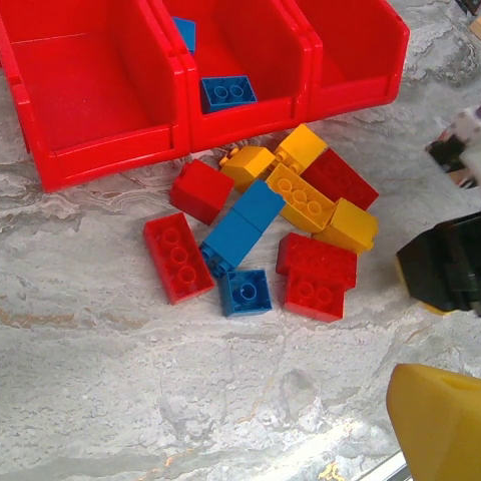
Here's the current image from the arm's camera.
Query: If detections are sorted by top-left-origin y in ascending order, which comes first, the small blue lego at pixel (190, 30) or the small square blue brick at pixel (260, 204)?
Result: The small blue lego.
Query: If you slide a card upward over the picture from the bottom, which of the small blue lego at pixel (190, 30) or the small square blue brick at pixel (260, 204) disappears sooner?
Result: The small square blue brick.
Query: Is the part of the red tray at pixel (103, 75) lost if only the left half of the frame is kept?
Result: No.
